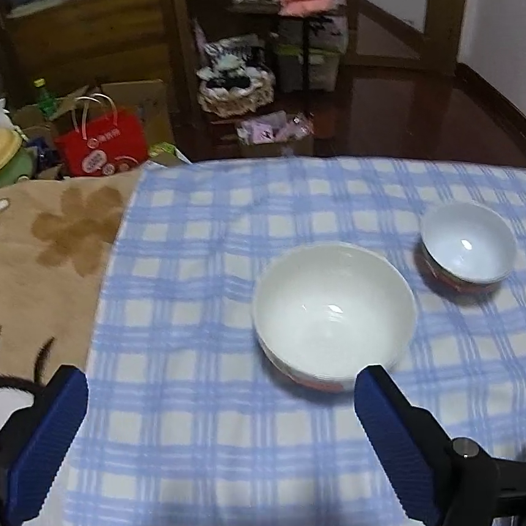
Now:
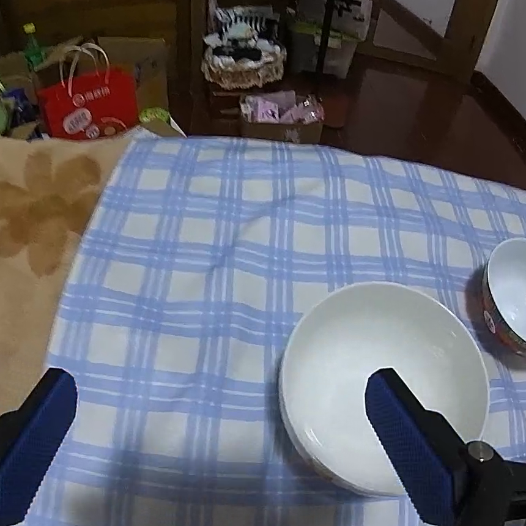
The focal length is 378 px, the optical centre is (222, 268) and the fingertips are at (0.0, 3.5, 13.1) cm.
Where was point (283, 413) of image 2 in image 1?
[263, 344]
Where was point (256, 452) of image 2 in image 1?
[247, 375]
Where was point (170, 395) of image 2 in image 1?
[184, 340]
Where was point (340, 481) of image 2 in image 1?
[312, 381]
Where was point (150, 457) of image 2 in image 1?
[172, 382]
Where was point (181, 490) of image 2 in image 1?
[195, 404]
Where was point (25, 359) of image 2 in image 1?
[78, 332]
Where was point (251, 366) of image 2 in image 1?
[241, 317]
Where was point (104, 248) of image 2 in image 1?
[130, 250]
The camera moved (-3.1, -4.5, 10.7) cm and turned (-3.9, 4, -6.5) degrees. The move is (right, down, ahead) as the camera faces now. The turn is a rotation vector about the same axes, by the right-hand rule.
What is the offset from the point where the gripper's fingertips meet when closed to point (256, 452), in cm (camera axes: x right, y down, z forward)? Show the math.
Match in image 1: (247, 375)
Lens distortion: too large to triangulate
Depth ≈ 21.8 cm
Right of the camera ≈ 2.2 cm
Down from the camera ≈ 11.6 cm
Offset = (right, down, depth) - fingertips = (2.2, 11.6, 21.8) - (0.0, 3.5, 13.1) = (2.2, 8.1, 8.7) cm
Would the fingertips close on that exact spot? no
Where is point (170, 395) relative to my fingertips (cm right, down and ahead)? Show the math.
Match in image 1: (184, 340)
Lens distortion: small
Corrected for the turn = (184, 340) rotated by (3.9, -4, 6.5) degrees = (151, 308)
Disparity in y = 308 - 395 = -87 px
Pixels from centre = 308 - 268 = 40 px
Depth = (focal length · move down - pixels from centre · move ahead) / disparity = (378 · (-4.5) - 40 · 10.7) / (-87) = (-1701 - 428) / (-87) = -2129 / (-87) = 24.5 cm
Right of the camera ≈ -3.5 cm
Down from the camera ≈ 8.7 cm
Offset = (right, down, depth) - fingertips = (-3.5, 8.7, 24.5) - (0.0, 3.5, 13.1) = (-3.5, 5.2, 11.4) cm
Would the fingertips close on that exact spot? no
